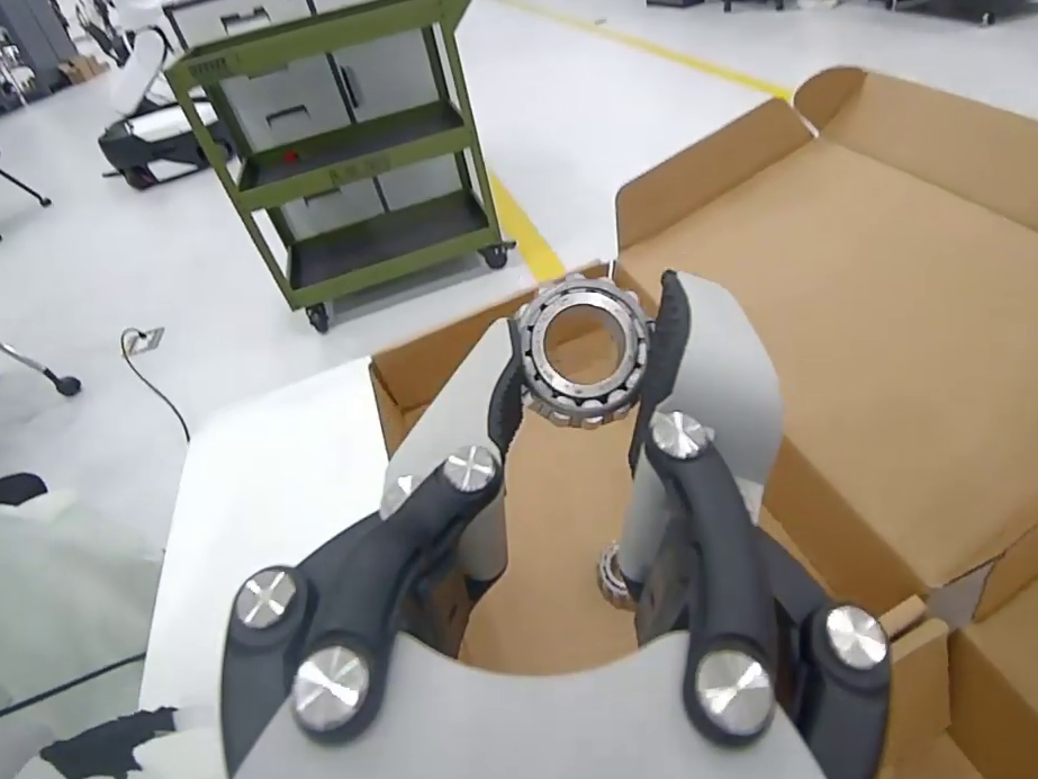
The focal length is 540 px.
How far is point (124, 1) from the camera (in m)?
2.698
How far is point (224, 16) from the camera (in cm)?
138.2
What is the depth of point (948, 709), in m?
0.222
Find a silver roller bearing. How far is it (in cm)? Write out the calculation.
Position in the image: (581, 405)
Opposite edges: (584, 277), (584, 427)
Size in pixels = 427 - 277 = 150 px
Real size ≈ 3.6 cm
Depth = focal length * real size / size in pixels = 540 * 3.6 / 150 = 13.0 cm
